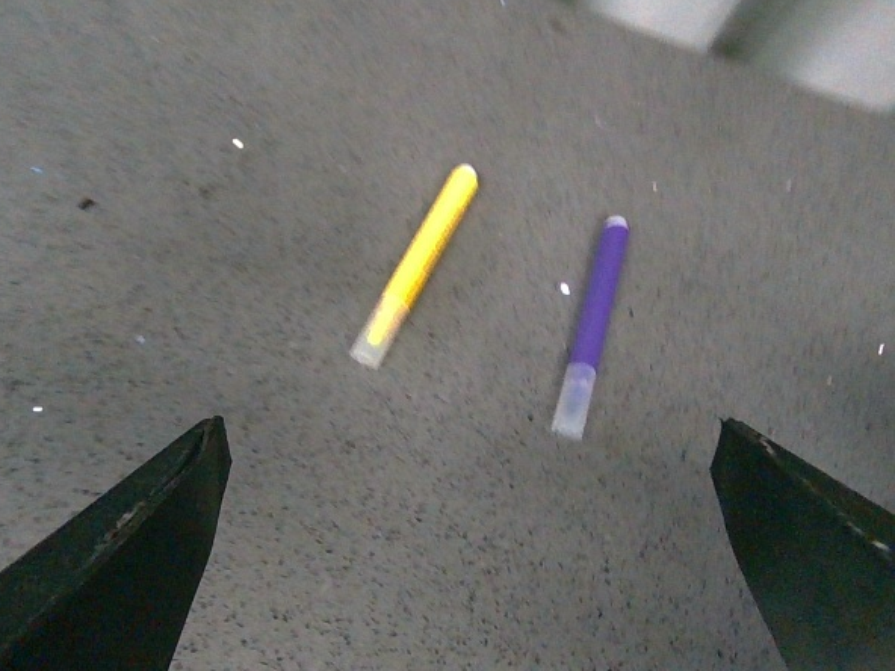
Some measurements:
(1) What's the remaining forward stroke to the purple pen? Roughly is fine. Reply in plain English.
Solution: Around 19 cm forward.
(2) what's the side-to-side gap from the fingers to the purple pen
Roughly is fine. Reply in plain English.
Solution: Around 9 cm to the right.
